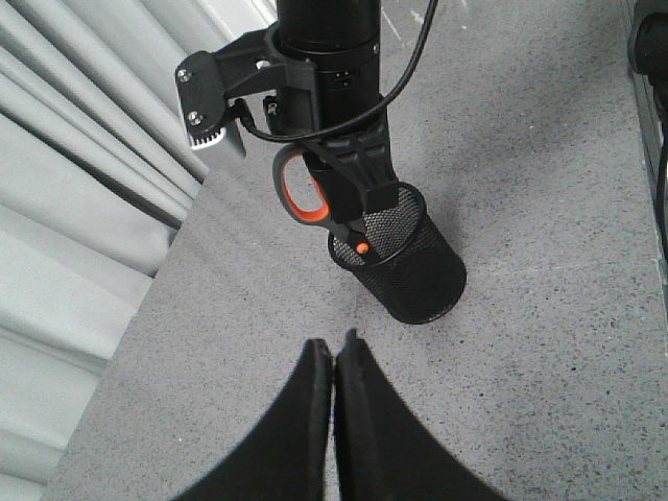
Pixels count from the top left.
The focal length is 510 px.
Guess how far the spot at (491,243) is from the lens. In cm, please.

around 46.3 cm

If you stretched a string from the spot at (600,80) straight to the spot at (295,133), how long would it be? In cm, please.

around 36.6 cm

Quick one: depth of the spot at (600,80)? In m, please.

around 0.509 m

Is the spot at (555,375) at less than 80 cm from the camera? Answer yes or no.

yes

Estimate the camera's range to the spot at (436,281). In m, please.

around 0.420 m

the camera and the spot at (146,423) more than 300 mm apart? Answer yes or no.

yes

